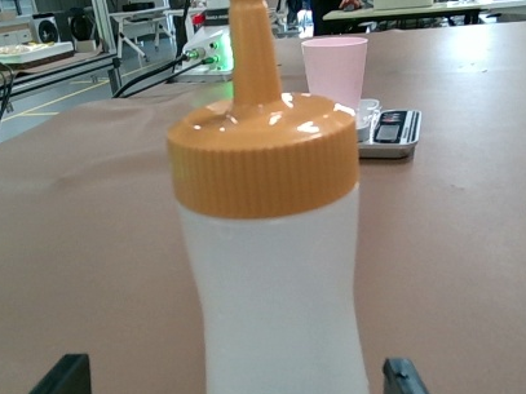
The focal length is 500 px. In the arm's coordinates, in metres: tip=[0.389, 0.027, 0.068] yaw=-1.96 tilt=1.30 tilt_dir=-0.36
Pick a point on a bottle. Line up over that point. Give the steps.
Bottle: pixel (272, 300)
Where the gripper would land: (241, 367)
Offset right in the picture ≈ 0.015 m
Offset up in the picture ≈ -0.019 m, ignoring height (the point only appears above the landing spot because of the viewpoint)
Picture right, in the arm's axes = (cos(yaw), sin(yaw)) = (cos(-1.96), sin(-1.96)) = (-0.379, -0.925)
Picture up, in the arm's axes = (-sin(yaw), cos(yaw)) = (0.925, -0.379)
Move = offset right × picture right + offset up × picture up = 0.015 × (-0.379, -0.925) + (-0.019) × (0.925, -0.379) = (-0.023, -0.007) m
Goal = tip + move = (0.389, 0.027) + (-0.023, -0.007) = (0.366, 0.020) m
Length of the move = √((-0.023)² + (-0.007)²) = 0.024 m
Lined up already (within 0.02 m)? 0.024 ≥ 0.02, so no
